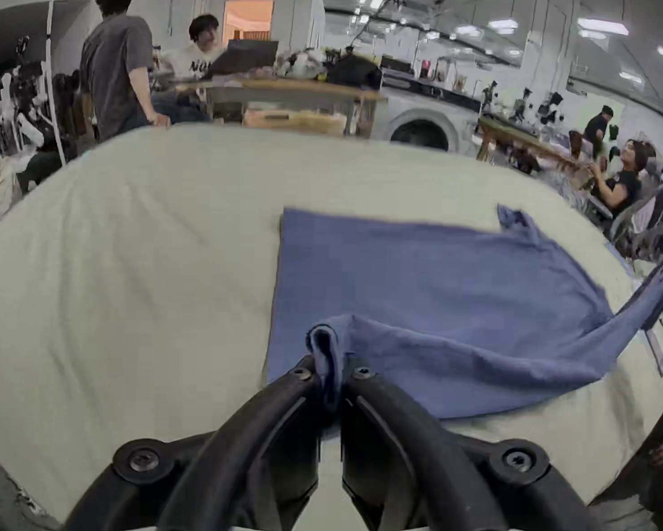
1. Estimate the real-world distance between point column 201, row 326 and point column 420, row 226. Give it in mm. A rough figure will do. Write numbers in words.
three hundred seventy-five millimetres
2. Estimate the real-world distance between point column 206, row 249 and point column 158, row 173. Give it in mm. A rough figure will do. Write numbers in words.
three hundred twenty-one millimetres
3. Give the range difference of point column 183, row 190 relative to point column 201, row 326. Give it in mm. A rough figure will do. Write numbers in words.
one hundred eighty-two millimetres
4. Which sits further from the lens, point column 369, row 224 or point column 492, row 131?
point column 492, row 131
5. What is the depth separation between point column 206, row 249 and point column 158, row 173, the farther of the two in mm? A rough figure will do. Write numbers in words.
one hundred forty-five millimetres
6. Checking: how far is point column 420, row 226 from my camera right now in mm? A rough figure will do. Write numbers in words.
four hundred thirty-five millimetres
